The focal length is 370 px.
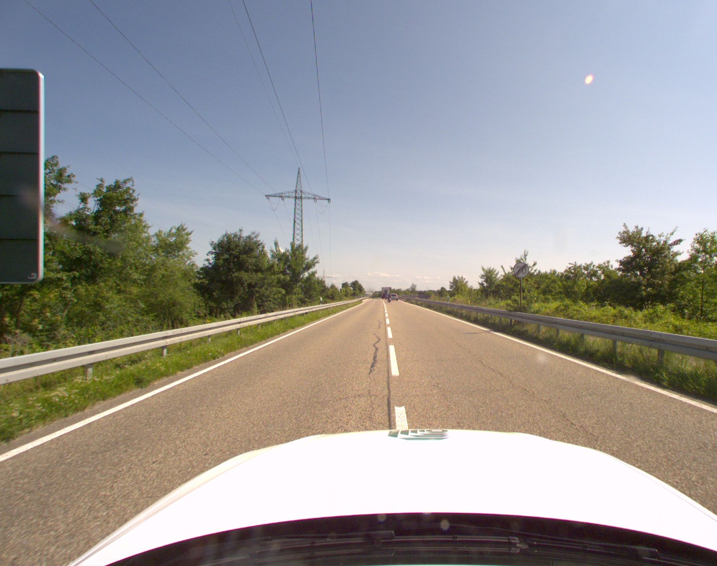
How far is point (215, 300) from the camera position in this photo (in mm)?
30200

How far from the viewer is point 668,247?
1522 cm

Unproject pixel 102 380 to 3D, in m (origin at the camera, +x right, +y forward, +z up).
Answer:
(-3.79, 6.16, -1.47)

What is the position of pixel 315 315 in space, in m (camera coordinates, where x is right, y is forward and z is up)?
(-2.39, 22.49, -1.95)

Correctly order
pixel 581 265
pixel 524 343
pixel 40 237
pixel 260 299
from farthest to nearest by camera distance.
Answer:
pixel 260 299, pixel 581 265, pixel 524 343, pixel 40 237

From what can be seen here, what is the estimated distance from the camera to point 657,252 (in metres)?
15.8

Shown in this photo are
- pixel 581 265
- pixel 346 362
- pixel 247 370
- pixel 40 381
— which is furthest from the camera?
pixel 581 265

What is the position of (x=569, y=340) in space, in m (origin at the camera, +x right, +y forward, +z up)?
(5.39, 8.59, -1.44)

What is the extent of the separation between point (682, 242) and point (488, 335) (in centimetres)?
1181

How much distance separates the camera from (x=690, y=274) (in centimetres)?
1467

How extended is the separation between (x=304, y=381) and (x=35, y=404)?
10.9 feet

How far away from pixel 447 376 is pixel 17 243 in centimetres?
717

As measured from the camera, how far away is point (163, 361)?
7735 millimetres

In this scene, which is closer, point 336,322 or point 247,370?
point 247,370

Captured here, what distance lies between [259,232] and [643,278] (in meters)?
27.9

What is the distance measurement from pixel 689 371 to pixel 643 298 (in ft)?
43.6

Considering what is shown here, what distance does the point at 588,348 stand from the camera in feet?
25.4

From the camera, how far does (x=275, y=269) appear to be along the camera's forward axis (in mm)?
33437

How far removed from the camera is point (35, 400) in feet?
17.3

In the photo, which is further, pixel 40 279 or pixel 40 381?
pixel 40 279

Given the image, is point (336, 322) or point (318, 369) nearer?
point (318, 369)

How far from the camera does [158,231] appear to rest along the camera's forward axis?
37409 mm

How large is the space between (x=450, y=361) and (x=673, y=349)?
4059 millimetres
